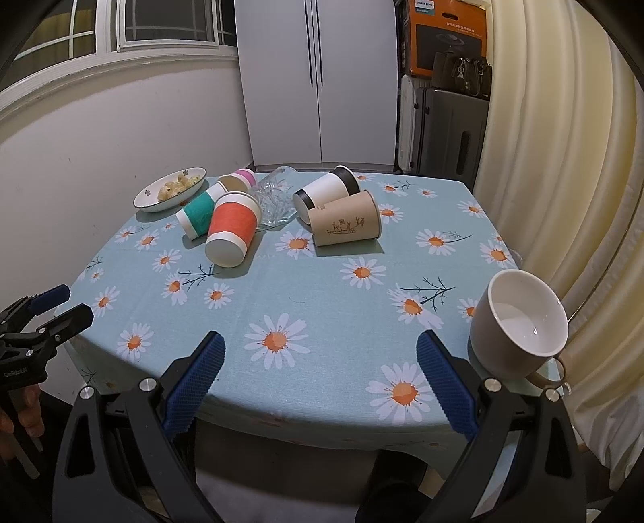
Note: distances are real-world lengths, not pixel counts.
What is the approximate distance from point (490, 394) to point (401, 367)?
15.6cm

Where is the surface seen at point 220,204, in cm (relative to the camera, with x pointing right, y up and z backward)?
(-14.0, 9.0, -32.4)

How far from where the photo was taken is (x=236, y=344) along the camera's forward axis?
0.234 metres

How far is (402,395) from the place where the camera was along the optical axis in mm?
185

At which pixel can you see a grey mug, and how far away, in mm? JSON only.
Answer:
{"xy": [519, 326], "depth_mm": 198}

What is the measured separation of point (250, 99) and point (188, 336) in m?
1.637

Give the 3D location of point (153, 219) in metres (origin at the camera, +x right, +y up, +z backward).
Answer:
(-0.372, 0.107, -0.455)

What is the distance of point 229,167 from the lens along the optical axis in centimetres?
139.4

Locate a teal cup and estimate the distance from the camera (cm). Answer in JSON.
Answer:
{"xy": [197, 214], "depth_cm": 34.7}

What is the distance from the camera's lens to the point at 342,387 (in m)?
0.198

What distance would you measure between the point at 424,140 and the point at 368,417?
1210mm

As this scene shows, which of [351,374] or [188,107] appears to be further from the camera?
[188,107]

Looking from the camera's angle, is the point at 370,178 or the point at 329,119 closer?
the point at 370,178

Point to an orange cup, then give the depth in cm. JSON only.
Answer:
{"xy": [232, 229], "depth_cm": 29.5}

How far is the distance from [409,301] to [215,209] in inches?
11.21

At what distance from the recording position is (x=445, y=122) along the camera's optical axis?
85.7 cm

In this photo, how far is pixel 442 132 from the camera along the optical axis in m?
0.895

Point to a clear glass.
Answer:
(276,197)

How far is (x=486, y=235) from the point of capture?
0.341m

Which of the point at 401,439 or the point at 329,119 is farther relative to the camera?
the point at 329,119

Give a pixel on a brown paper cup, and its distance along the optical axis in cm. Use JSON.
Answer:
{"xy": [346, 224], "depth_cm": 30.5}

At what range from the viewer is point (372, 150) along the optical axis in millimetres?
1487
